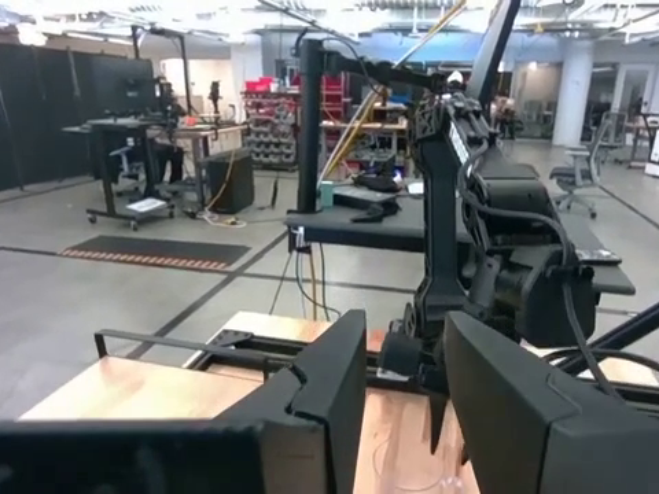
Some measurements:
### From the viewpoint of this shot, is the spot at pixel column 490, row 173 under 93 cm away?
Yep.

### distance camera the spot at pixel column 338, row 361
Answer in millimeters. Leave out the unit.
76

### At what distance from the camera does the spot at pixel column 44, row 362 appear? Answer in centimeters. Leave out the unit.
217.2

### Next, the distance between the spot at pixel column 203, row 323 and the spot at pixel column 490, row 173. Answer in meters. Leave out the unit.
2.283

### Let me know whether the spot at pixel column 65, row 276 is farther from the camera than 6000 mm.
Nope.

